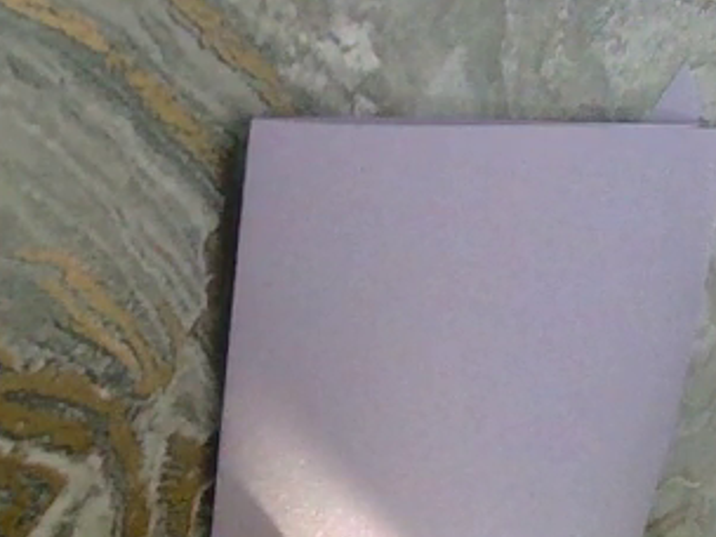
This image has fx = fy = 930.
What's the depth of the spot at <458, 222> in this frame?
About 9.3 centimetres.
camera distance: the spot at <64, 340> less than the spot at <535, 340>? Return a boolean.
True
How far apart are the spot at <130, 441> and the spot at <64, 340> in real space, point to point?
The distance is about 1.1 centimetres.
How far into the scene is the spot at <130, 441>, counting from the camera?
6.9 centimetres.
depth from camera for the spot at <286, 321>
Depth: 7.8 centimetres.
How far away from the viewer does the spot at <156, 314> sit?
I'd say 6.8 centimetres.
